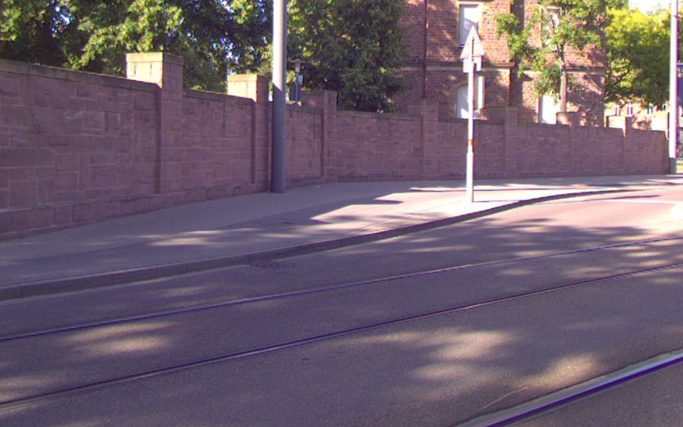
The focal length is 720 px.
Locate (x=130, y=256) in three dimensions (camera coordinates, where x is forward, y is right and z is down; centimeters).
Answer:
(824, -246, 47)

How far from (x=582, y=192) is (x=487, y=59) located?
2407 centimetres

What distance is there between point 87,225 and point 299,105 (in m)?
10.2

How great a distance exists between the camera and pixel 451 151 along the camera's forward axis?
2582cm

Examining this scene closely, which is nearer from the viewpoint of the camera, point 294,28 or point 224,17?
point 294,28

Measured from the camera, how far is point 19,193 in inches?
373

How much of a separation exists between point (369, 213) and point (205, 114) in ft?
13.5

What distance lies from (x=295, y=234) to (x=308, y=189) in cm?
651

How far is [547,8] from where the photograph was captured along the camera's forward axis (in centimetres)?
3713

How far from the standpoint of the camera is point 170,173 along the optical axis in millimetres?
13046

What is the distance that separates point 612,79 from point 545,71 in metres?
42.9

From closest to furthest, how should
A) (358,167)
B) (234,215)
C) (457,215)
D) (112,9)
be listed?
(234,215), (457,215), (358,167), (112,9)

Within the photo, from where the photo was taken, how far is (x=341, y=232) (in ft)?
35.9

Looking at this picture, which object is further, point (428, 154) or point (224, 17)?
point (224, 17)

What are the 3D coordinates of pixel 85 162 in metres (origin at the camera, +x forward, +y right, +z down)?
(10.85, -3.97, -0.75)

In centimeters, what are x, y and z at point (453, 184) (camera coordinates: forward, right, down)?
(2072, 313, -80)

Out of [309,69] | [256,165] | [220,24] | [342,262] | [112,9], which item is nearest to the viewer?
[342,262]

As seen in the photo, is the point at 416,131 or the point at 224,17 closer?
the point at 416,131

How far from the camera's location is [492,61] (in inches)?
1717

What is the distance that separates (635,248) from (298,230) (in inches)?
191

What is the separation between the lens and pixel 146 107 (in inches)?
486

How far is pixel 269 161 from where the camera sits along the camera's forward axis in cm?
1679

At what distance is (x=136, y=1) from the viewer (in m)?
30.5
